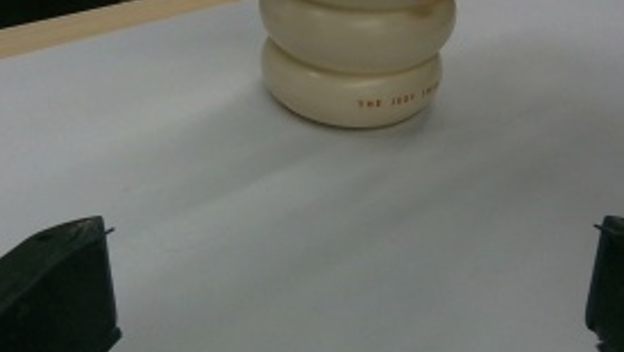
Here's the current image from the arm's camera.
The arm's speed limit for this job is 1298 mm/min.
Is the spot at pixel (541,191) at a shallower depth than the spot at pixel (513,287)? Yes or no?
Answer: No.
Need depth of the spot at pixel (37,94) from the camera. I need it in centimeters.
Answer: I'd estimate 29.1 cm.
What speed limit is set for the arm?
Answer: 1298 mm/min.
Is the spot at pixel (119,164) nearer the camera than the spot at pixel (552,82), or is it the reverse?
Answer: It looks like the spot at pixel (119,164) is nearer.
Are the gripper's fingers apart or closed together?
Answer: The gripper's fingers are wide apart.
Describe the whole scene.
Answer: A cream object made of stacked rounded rings stands near the top of a plain pale grey surface, with its upper part out of view. Two dark gripper fingers show at the lower left and right edges. A strip of light wood-coloured edging and a dark area are visible at the top left.
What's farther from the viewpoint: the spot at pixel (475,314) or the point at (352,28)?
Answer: The farther one is the point at (352,28).
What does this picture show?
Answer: It shows a gripper's view of a pale surface with the lower part of a cream ringed object on it.
